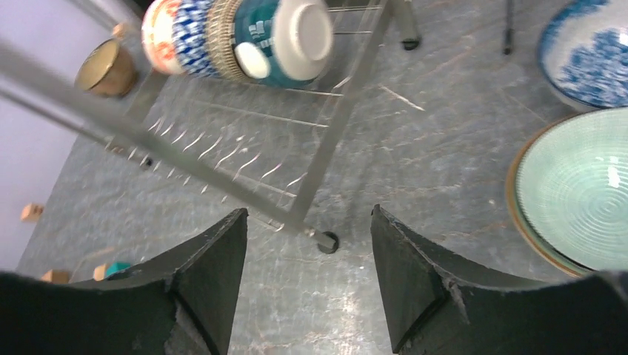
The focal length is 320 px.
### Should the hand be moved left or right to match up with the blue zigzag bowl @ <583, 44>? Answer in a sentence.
For alignment with the blue zigzag bowl @ <583, 44>, the direction of travel is right.

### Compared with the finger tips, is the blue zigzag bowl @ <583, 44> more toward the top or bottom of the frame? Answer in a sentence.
The blue zigzag bowl @ <583, 44> is closer to the top edge than the finger tips.

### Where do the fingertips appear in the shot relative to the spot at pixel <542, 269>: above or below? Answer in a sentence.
In the shot, the fingertips are above the spot at pixel <542, 269>.

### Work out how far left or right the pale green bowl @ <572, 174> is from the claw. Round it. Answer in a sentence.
Relative to the jaws, the side-to-side position of the pale green bowl @ <572, 174> is 17 centimeters to the right.

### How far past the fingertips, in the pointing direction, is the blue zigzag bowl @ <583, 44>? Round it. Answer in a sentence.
The approach depth from the fingertips to the blue zigzag bowl @ <583, 44> is about 18 centimeters.

